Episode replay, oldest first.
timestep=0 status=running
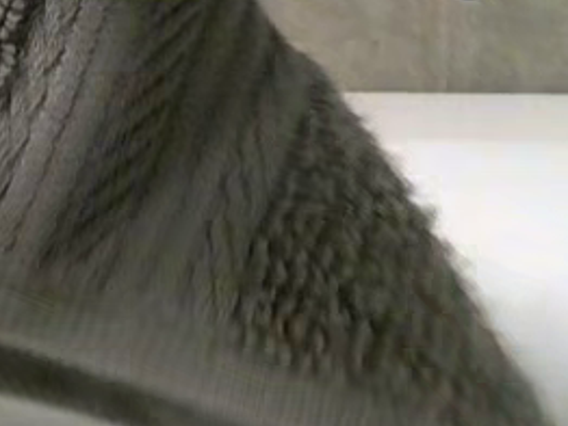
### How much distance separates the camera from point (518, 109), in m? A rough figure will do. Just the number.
0.56

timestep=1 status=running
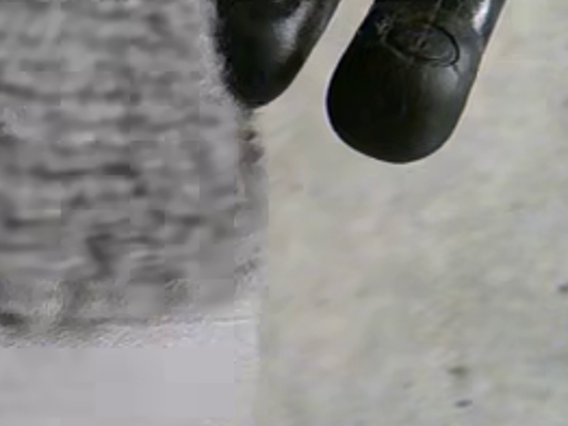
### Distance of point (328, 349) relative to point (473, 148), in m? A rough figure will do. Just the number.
0.21

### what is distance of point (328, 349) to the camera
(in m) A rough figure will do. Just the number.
0.64

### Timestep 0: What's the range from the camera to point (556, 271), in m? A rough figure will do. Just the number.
0.31

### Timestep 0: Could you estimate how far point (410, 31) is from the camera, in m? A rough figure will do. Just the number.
0.65

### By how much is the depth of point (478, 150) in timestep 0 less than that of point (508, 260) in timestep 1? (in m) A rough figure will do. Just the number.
0.26

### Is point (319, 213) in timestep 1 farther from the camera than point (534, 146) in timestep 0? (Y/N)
Y.

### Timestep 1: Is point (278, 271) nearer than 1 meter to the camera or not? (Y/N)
Y.

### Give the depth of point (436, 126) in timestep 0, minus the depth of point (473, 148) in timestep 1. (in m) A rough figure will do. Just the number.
-0.20

